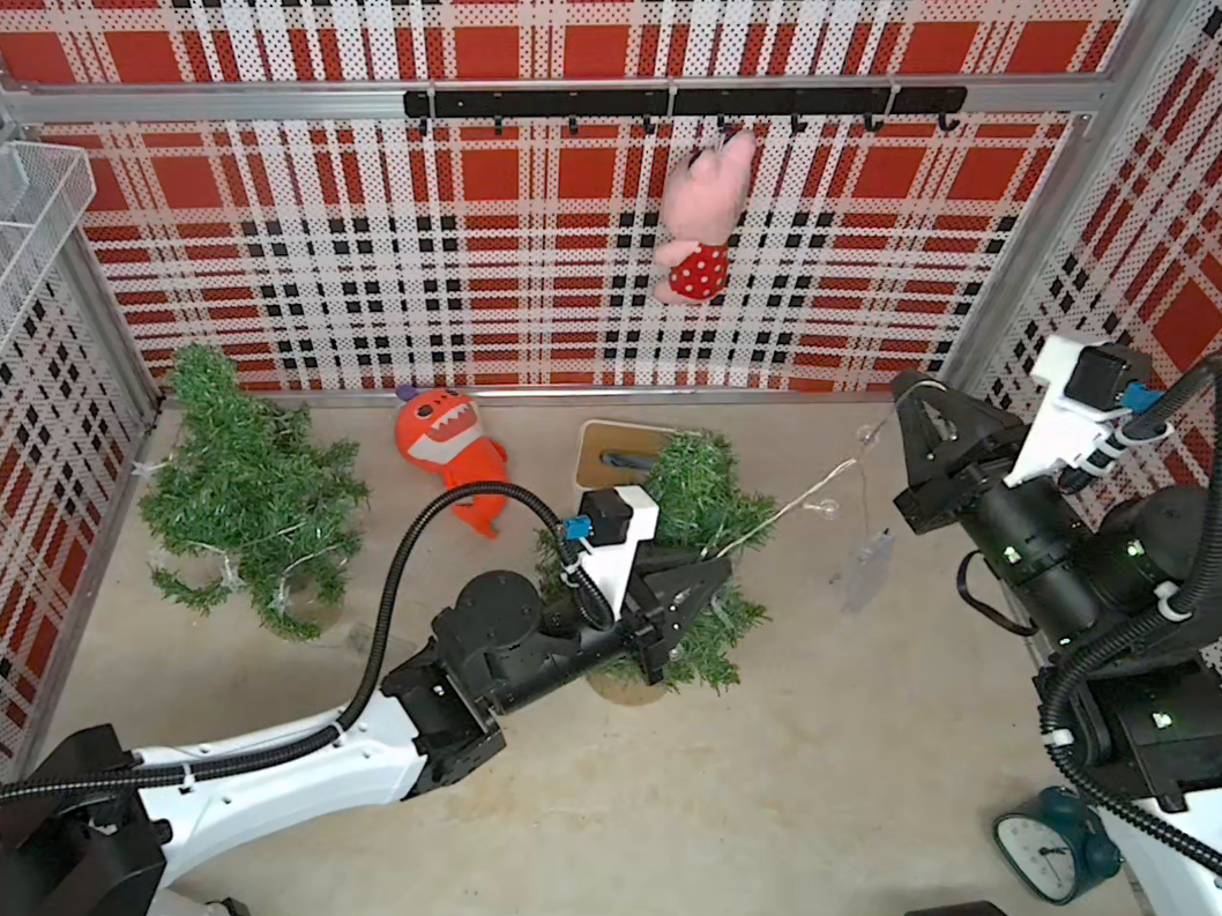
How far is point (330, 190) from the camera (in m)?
1.023
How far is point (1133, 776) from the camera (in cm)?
44.0
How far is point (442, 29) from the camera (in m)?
0.875
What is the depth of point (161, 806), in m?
0.444
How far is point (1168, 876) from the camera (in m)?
0.432
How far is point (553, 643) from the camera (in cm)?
53.7
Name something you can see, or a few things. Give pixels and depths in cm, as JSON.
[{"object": "green christmas tree wooden base", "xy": [239, 458], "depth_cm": 76.8}, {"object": "white wire mesh basket", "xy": [16, 225], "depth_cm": 79.1}, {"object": "black hook rail", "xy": [870, 101], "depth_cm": 90.0}, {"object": "pink plush pig toy", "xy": [705, 198], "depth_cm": 92.5}]
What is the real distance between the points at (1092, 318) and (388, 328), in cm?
87.9
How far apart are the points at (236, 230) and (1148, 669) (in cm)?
101.7
